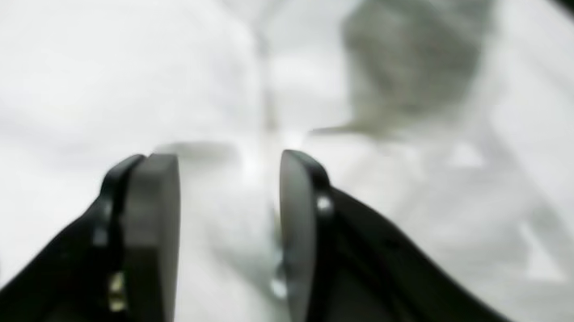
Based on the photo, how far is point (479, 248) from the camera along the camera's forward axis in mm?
145

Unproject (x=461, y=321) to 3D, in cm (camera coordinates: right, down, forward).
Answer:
(2.3, 2.2, 6.3)

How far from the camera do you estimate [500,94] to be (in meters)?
0.153

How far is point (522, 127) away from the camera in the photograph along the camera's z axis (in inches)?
5.96

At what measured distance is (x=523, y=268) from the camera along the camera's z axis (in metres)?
0.144

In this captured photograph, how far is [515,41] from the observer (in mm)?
156

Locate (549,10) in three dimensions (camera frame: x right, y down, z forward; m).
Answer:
(0.082, -0.047, 0.157)

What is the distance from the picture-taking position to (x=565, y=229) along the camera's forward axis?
14.6cm

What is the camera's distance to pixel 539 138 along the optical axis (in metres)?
0.151

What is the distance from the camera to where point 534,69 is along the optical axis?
0.507 feet

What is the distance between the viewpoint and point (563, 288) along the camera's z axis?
0.144 meters
